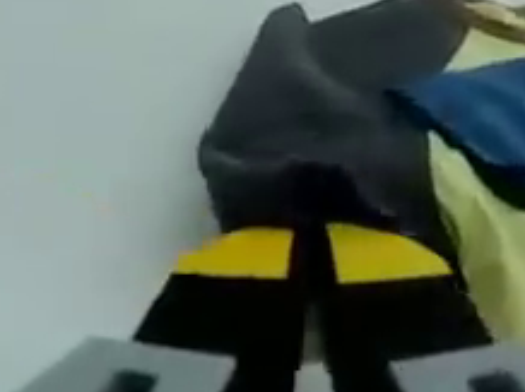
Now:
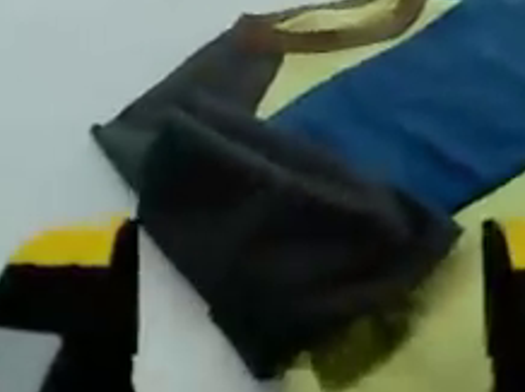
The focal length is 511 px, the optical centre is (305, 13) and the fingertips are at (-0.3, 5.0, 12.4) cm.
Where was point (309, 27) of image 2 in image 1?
[490, 15]
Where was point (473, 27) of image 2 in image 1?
out of view
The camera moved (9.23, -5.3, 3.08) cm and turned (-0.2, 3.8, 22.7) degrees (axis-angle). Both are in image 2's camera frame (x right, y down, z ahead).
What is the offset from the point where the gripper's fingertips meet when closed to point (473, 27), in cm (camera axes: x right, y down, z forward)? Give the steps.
In image 1: out of view, so can't triangulate
Depth by eye ≈ 30.5 cm
Right of the camera ≈ 10.4 cm
Down from the camera ≈ 0.9 cm
From the fingertips = (right, down, depth) - fingertips = (10.4, 0.9, 30.5) - (-0.3, 5.0, 12.4) = (10.7, -4.1, 18.1) cm
Between the fingers? no
